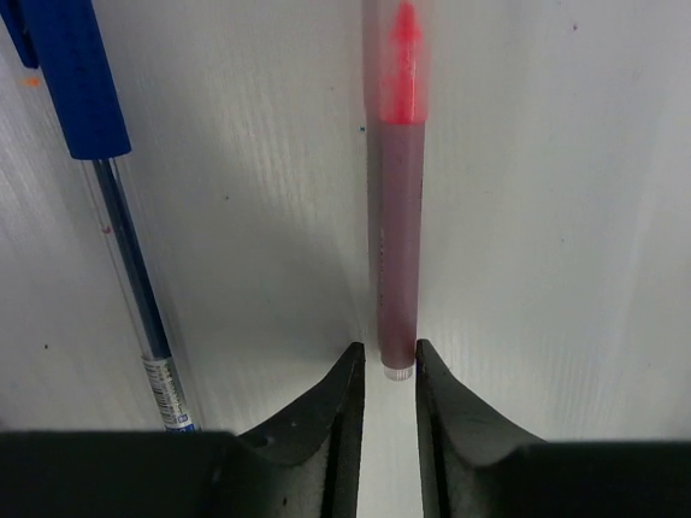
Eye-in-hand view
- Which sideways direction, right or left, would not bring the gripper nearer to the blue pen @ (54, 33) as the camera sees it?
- right
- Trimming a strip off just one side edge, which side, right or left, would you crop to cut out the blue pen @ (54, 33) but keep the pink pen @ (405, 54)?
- left
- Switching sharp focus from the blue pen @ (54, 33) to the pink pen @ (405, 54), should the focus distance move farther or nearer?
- farther
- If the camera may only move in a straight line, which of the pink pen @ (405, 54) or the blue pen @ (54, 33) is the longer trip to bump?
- the pink pen
